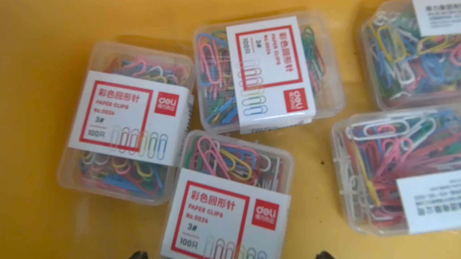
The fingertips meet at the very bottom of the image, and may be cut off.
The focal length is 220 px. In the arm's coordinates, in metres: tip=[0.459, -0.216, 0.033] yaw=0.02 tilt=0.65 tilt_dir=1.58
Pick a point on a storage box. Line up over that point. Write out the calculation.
Storage box: at (2, 35)
Going straight down, the gripper lands at: (232, 258)
Offset right in the picture ~ -0.087 m
Offset up in the picture ~ 0.083 m
Picture right, in the arm's axes = (cos(yaw), sin(yaw)) = (cos(0.02), sin(0.02)) = (1.000, 0.020)
Picture up, in the arm's axes = (-sin(yaw), cos(yaw)) = (-0.020, 1.000)
Move = offset right * picture right + offset up * picture up = -0.087 * (1.000, 0.020) + 0.083 * (-0.020, 1.000) = (-0.089, 0.081) m
Goal = tip + move = (0.459, -0.216) + (-0.089, 0.081) = (0.370, -0.135) m
Length of the move = sqrt((-0.089)**2 + 0.081**2) = 0.120 m
Lined up before the move (within 0.02 m)? 0.120 >= 0.02, so no
